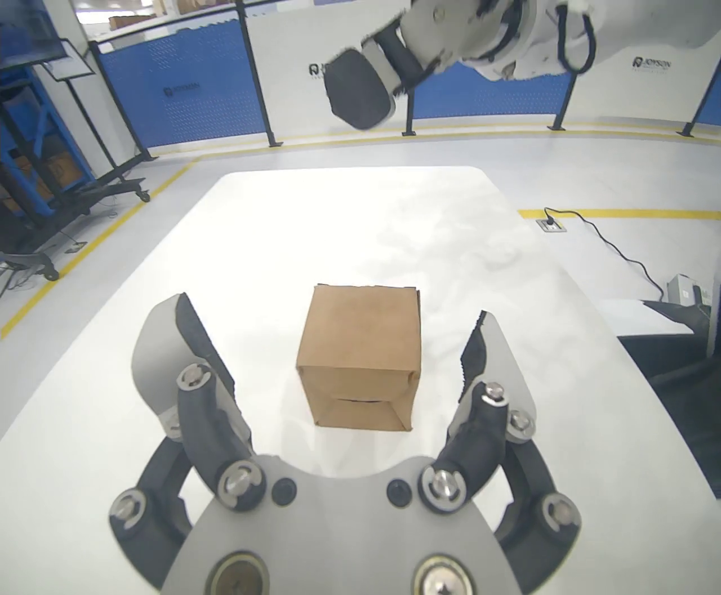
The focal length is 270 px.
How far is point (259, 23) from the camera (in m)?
2.15
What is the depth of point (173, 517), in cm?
6.1
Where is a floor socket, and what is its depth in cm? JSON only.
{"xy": [553, 226], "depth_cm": 143.9}
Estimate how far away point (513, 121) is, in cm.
264.1
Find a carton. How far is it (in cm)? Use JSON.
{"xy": [361, 343], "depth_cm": 16.9}
